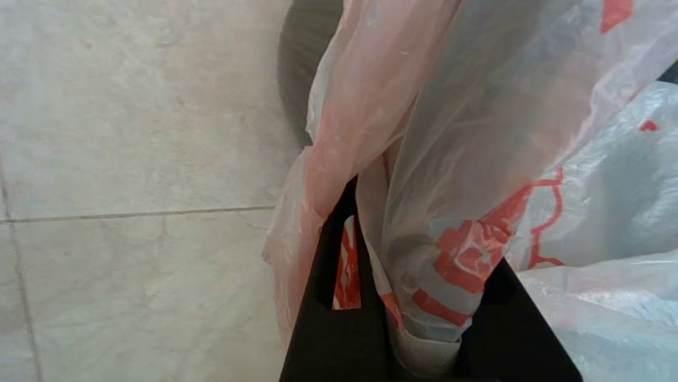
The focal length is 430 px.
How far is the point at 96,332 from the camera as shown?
1.298ft

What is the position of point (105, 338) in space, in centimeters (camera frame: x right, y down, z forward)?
(-21.4, 13.6, 39.9)

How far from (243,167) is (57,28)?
17.7 centimetres

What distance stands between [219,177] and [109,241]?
0.357ft

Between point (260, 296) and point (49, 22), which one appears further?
point (260, 296)

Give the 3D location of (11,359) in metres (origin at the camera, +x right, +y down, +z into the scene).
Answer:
(-0.287, 0.148, 0.385)

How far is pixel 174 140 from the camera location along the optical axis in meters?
0.377

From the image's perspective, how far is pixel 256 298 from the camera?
433 mm

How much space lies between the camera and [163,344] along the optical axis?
0.415 metres

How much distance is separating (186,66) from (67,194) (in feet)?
0.474

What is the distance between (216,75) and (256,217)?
133 mm

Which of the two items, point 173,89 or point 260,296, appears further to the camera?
point 260,296

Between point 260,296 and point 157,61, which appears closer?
point 157,61

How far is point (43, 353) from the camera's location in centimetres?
38.9

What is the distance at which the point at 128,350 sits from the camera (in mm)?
406

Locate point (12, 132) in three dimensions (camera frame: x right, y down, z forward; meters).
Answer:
(-0.256, -0.046, 0.348)

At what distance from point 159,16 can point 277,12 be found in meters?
0.096

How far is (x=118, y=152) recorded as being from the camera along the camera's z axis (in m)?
0.368

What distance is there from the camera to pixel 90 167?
14.38 inches

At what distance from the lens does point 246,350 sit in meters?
0.443

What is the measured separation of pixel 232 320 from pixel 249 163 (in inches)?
6.28
